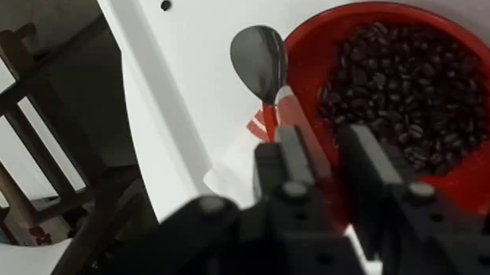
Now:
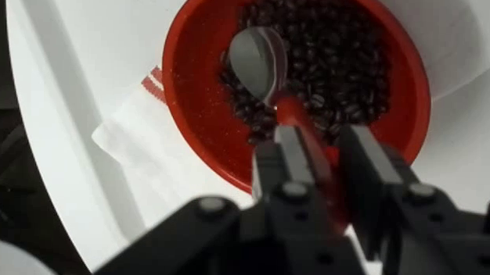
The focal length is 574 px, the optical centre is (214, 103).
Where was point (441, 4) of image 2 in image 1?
out of view
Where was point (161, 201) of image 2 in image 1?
hidden
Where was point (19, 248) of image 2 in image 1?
out of view
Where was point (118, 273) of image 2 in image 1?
on the gripper
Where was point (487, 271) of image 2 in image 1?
on the gripper
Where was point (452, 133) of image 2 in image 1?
out of view
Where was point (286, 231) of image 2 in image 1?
on the gripper
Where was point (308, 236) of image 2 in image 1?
on the gripper
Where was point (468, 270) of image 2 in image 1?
on the gripper
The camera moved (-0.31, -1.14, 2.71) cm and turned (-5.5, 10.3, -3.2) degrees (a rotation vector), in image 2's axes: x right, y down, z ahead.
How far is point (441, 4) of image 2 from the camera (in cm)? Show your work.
Same point in image 1: out of view, so can't triangulate
Estimated depth ≈ 32.8 cm
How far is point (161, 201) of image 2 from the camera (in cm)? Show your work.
Same point in image 1: hidden, so can't triangulate
Estimated depth ≈ 50.7 cm
